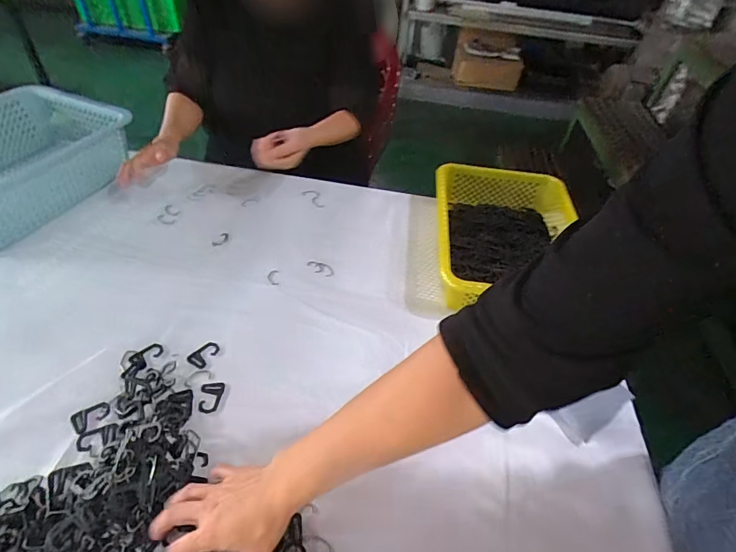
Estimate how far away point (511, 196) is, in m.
0.710
